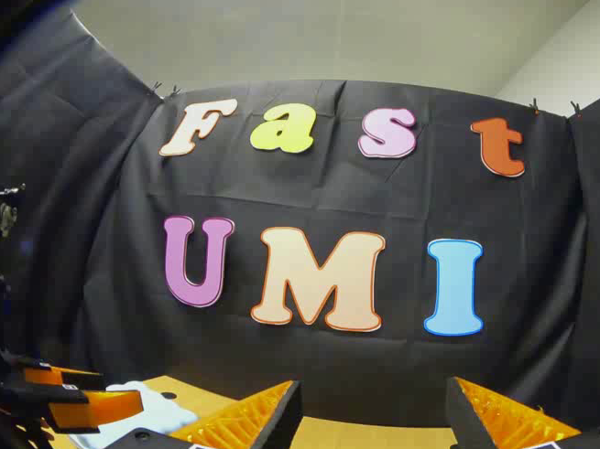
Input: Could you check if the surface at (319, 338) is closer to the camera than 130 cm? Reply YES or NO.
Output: YES
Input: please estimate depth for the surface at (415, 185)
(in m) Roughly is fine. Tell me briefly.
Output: The depth of the surface at (415, 185) is 0.89 m.
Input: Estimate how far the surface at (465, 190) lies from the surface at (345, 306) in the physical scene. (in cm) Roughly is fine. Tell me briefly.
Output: The 3D distance between the surface at (345, 306) and the surface at (465, 190) comes to 57 cm.
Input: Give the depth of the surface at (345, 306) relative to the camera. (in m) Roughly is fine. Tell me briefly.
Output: From where the picture was taken, the surface at (345, 306) is about 0.78 m away.
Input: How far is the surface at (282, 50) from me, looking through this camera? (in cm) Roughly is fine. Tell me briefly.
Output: The estimated depth of the surface at (282, 50) from the camera is 250 cm.
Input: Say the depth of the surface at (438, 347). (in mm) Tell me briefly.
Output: From where the picture was taken, the surface at (438, 347) is about 671 mm away.
